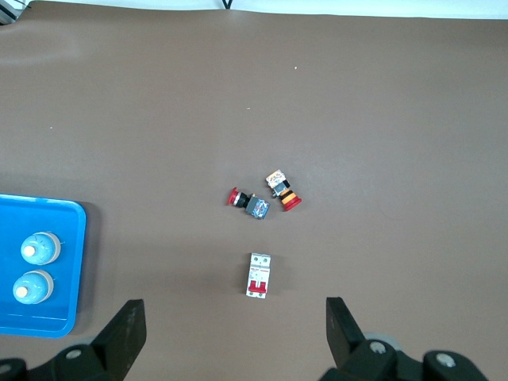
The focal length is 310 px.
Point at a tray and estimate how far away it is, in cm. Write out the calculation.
Location: (25, 216)
Opposite edges: (42, 198), (42, 336)
Apparent span = 336 - 198 = 138 px
Real span: about 26.3 cm
Depth = focal length * real span / apparent span = 310 * 26.3 / 138 = 59.1 cm
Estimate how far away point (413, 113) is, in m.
0.620
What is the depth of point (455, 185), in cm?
61.5
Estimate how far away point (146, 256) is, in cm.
61.2
